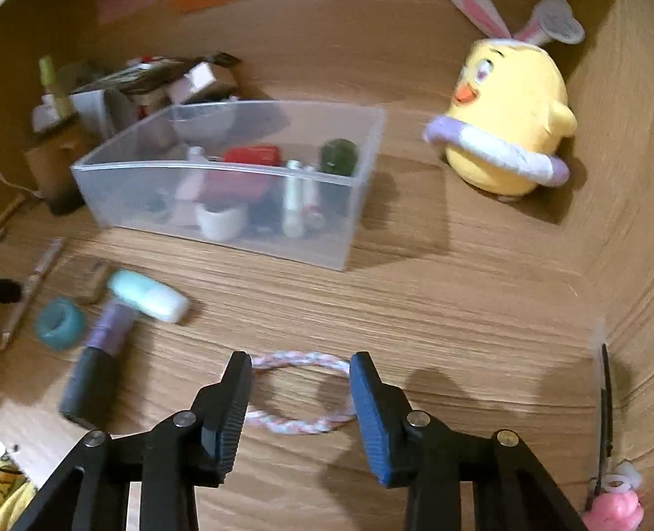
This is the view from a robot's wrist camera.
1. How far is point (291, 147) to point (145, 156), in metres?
In the real scene, point (291, 147) and point (145, 156) are separated by 0.168 metres, point to point.
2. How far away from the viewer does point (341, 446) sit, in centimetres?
From the lens, point (341, 446) is about 12.9 centimetres away.
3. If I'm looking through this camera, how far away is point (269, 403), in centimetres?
Relative to the camera, point (269, 403) sits at a depth of 14.4 centimetres.
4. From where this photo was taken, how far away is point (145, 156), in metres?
The camera is separated from point (145, 156) by 0.289 metres.
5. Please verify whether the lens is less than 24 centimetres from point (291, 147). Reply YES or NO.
NO.
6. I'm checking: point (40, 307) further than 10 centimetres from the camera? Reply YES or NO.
YES.
